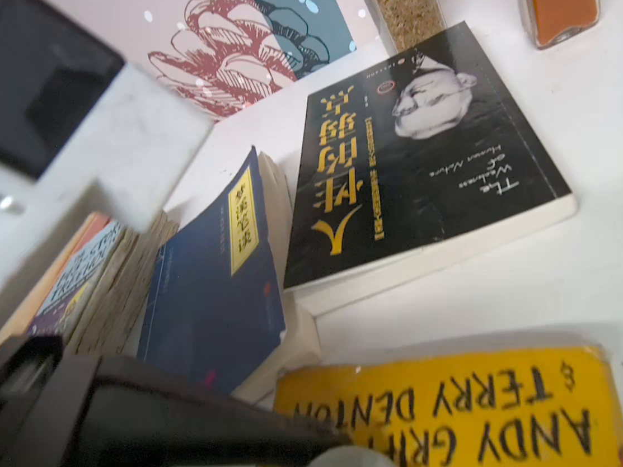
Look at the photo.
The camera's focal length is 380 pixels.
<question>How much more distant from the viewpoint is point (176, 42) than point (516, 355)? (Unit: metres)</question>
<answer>0.414 m</answer>
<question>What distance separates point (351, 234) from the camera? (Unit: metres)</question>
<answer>0.197 m</answer>
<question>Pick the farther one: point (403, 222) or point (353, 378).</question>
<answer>point (403, 222)</answer>
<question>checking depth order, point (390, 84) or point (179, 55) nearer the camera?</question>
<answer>point (390, 84)</answer>
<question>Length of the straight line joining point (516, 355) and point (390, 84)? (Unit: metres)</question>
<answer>0.242 m</answer>
